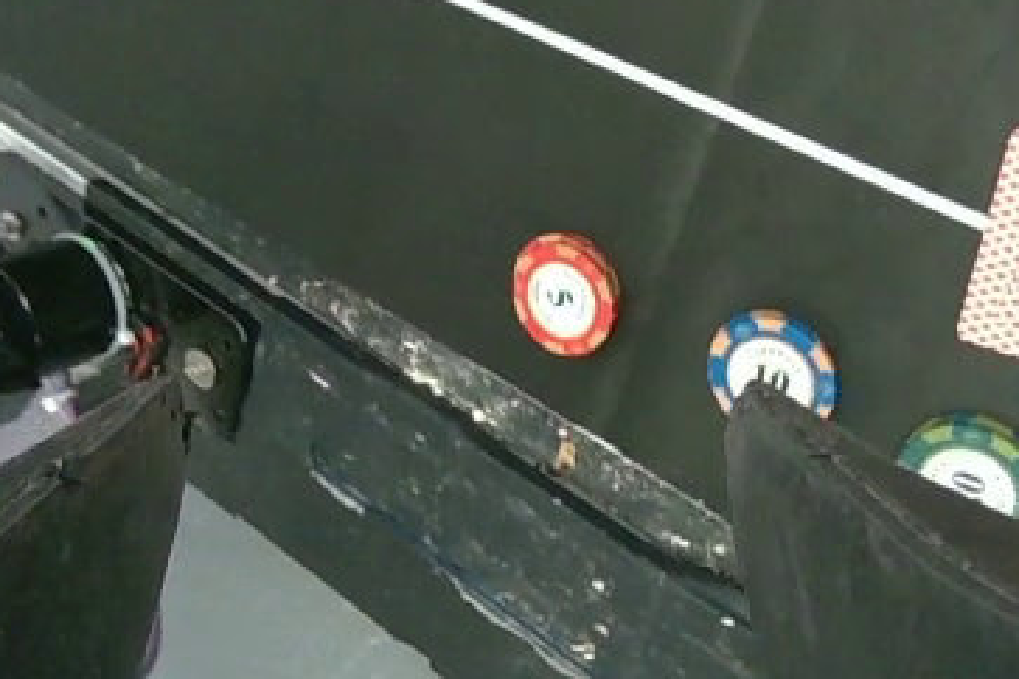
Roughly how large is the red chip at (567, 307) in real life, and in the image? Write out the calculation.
Actual span ≈ 4.3 cm
Edge pixels: (567, 234), (567, 354)
Span in pixels = 354 - 234 = 120 px
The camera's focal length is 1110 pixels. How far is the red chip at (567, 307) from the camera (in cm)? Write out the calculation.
Distance from the camera = focal length × actual span / span in pixels = 1110 × 4.3 / 120 = 39.8 cm
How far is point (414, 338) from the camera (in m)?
0.455
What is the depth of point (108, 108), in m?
0.520
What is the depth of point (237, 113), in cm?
46.8
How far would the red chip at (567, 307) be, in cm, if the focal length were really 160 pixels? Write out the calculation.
Distance from the camera = focal length × actual span / span in pixels = 160 × 4.3 / 120 = 5.7 cm
